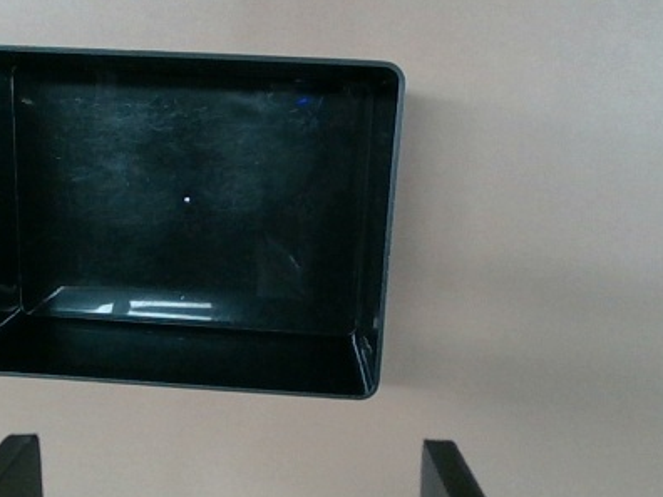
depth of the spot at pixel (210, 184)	0.540 meters
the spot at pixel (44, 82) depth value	0.510 meters
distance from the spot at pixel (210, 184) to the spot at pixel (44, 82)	0.160 meters
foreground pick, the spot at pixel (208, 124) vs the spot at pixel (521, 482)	The spot at pixel (208, 124)
